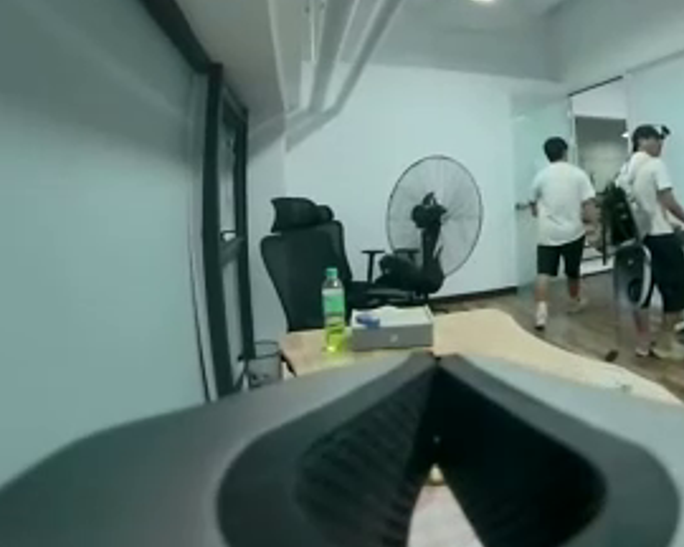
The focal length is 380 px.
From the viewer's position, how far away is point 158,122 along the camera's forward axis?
1.138 m

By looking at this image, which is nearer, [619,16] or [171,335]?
[171,335]

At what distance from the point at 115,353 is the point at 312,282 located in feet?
3.531

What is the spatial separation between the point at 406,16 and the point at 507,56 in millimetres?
1212

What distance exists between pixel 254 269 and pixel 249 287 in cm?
11.3

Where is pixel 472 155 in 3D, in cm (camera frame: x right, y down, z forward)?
(125.7, -112.9, 344.5)

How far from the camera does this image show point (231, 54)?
53.08 inches

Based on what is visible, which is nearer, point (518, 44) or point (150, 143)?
point (150, 143)

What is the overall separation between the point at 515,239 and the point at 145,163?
3502 mm

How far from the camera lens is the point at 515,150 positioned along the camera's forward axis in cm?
348.9

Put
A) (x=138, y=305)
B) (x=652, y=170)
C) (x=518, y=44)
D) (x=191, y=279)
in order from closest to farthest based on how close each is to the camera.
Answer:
(x=138, y=305) → (x=191, y=279) → (x=652, y=170) → (x=518, y=44)

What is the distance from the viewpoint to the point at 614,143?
123.28 inches

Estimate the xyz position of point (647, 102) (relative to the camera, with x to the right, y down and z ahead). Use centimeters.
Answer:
(263.9, -138.8, 238.8)

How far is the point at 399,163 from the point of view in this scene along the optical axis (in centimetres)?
336.4

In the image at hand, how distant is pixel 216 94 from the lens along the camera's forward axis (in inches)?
57.49

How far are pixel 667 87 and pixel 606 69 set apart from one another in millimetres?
739

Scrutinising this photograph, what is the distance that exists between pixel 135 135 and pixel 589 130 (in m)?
4.201

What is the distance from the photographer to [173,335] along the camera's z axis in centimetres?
136.5

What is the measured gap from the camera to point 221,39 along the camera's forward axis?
1.210 metres

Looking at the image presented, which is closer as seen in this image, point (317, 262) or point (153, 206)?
point (153, 206)

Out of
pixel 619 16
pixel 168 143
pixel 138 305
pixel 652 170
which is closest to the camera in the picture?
pixel 138 305

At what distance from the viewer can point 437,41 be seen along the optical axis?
3.187 m

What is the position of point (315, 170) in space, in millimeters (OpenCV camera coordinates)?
(-250, -872, 3276)
